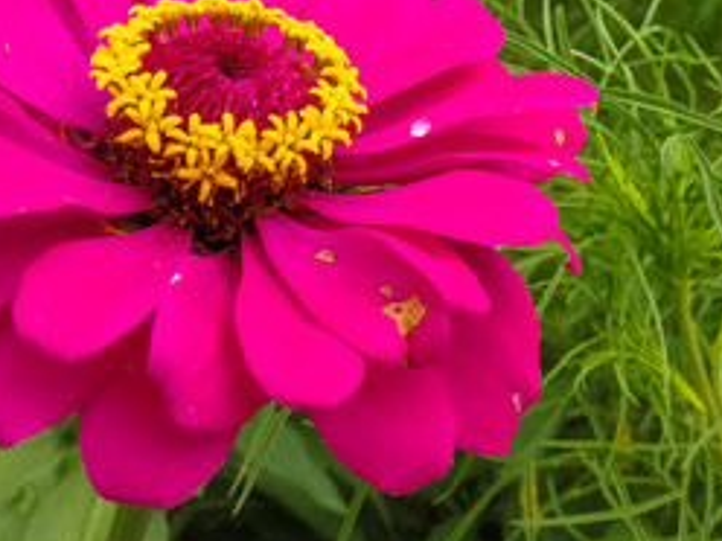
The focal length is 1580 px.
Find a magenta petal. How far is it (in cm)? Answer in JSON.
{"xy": [452, 210], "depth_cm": 16.6}
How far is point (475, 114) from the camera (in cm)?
17.6
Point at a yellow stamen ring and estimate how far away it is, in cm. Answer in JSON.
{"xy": [225, 135], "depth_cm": 17.7}
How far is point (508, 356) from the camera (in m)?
0.168
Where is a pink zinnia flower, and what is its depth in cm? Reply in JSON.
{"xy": [184, 193], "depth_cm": 17.7}
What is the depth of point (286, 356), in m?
0.154
